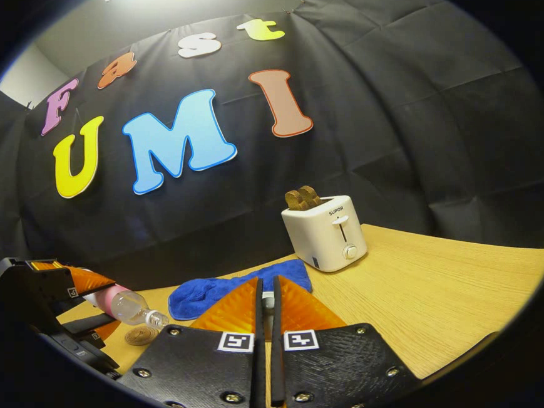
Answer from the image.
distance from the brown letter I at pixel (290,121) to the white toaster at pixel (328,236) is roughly 40 cm
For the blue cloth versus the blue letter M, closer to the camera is the blue cloth.
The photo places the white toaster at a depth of 31 cm.
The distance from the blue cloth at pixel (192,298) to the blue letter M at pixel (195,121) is 49 cm.
